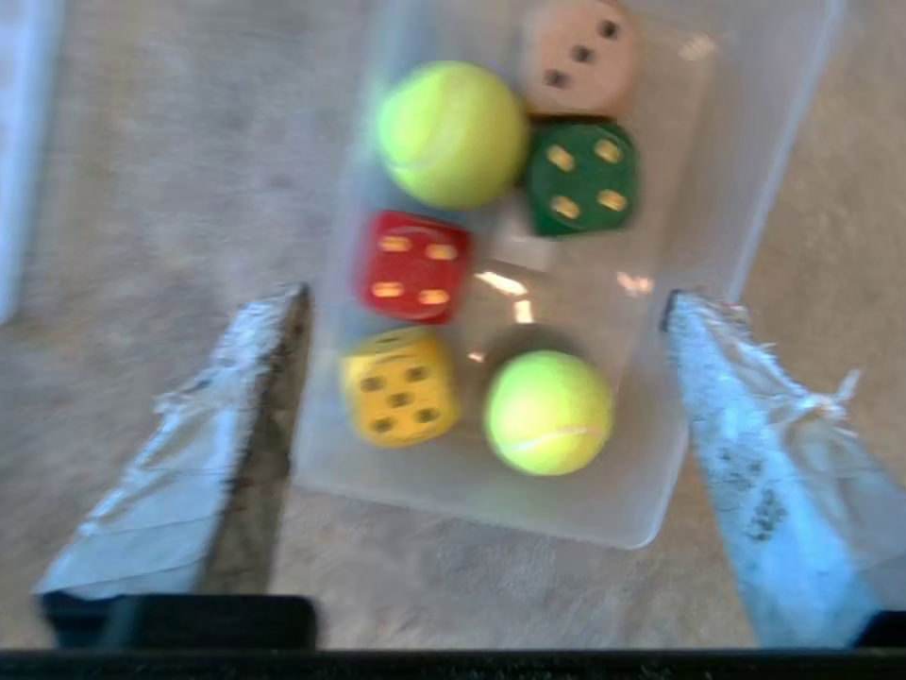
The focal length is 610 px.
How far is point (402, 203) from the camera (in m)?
0.333
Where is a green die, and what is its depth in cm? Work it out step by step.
Location: (582, 176)
Edge pixels: (520, 177), (639, 177)
Span in pixels = 639 − 520 = 119 px
Physical span ≈ 5.6 cm
Depth = focal length × physical span / span in pixels = 610 × 5.6 / 119 = 28.7 cm
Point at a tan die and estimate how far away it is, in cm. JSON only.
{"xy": [580, 58], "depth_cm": 27.6}
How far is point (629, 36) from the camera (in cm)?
27.4
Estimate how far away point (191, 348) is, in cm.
35.3
